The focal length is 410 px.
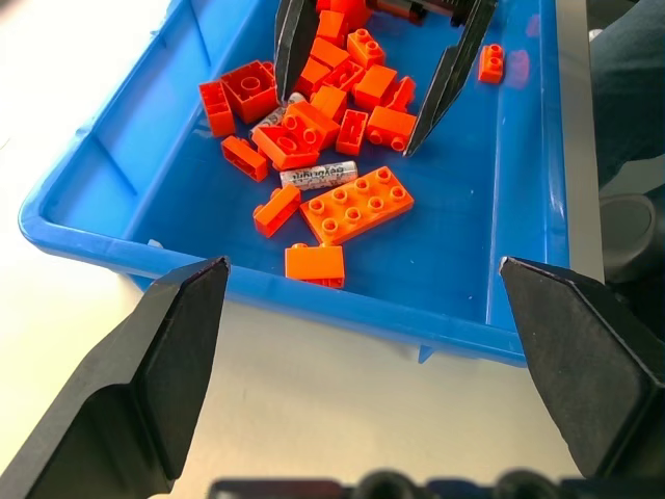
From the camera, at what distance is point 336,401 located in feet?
0.61

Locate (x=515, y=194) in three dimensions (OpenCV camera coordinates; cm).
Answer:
(9.5, -3.1, 21.0)

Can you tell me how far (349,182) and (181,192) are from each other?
94 millimetres

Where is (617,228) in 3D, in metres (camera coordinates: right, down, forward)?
(0.247, -0.023, 0.350)

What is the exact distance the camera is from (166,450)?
0.216 feet

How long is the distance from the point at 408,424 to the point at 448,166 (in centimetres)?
14.9

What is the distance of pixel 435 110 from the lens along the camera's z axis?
0.19 meters

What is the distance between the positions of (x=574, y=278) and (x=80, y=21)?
35.0cm

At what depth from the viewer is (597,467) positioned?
0.06 meters

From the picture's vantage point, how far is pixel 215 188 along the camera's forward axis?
233mm

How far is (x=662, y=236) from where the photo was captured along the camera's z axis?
1.064ft

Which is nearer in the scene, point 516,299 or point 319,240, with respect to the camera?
point 516,299

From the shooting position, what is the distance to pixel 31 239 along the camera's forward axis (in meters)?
0.15

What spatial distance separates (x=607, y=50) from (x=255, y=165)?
600mm

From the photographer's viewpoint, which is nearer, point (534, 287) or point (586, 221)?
point (534, 287)

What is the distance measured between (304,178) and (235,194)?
4.1cm

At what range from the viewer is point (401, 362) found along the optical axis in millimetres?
196

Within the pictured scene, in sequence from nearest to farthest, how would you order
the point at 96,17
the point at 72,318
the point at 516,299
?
1. the point at 516,299
2. the point at 72,318
3. the point at 96,17

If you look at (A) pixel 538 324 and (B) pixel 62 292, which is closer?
(A) pixel 538 324

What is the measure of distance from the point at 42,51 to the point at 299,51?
0.19 m

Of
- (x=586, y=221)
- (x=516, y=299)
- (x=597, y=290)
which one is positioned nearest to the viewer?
(x=597, y=290)

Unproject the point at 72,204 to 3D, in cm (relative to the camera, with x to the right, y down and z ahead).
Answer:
(-10.9, -2.1, 17.0)

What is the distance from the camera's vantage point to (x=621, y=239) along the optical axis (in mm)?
344
